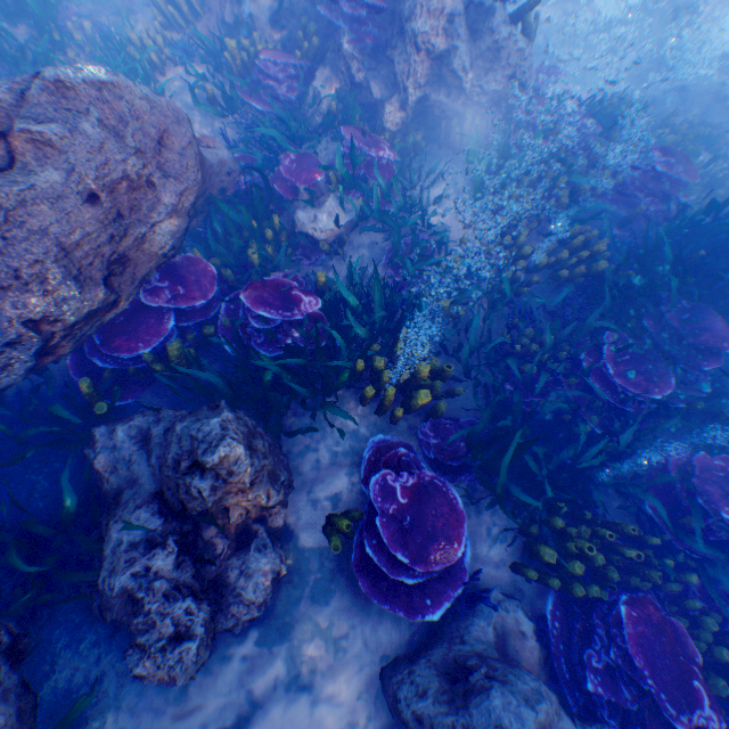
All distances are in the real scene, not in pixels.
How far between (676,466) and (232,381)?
6.11 metres

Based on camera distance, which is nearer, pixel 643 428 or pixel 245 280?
pixel 643 428

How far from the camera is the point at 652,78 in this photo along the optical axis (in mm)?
12820

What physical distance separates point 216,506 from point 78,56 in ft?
32.8

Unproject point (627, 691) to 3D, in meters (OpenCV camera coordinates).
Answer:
(2.65, 3.31, 3.68)

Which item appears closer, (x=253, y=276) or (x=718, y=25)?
(x=253, y=276)

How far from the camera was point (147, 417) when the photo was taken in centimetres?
353

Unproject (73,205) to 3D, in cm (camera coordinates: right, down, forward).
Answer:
(-282, -154, 353)

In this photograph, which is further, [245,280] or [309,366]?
[245,280]

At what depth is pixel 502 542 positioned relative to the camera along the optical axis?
4.61 meters

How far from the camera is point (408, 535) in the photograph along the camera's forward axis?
3688mm

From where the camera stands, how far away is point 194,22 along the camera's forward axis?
777cm

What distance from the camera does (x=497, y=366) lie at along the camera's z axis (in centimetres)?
544

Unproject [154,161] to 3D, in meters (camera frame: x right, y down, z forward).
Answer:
(-2.35, -2.27, 4.08)

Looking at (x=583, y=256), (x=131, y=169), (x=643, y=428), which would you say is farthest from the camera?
(x=583, y=256)

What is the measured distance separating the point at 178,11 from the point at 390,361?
9.14 metres

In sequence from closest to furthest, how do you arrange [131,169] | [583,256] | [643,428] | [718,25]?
[131,169], [643,428], [583,256], [718,25]

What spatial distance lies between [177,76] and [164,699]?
33.3 feet

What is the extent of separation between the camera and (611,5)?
33312 mm

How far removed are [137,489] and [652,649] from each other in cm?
515

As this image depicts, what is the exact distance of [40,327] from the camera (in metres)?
3.51

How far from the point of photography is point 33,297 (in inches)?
134

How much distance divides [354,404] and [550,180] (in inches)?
189
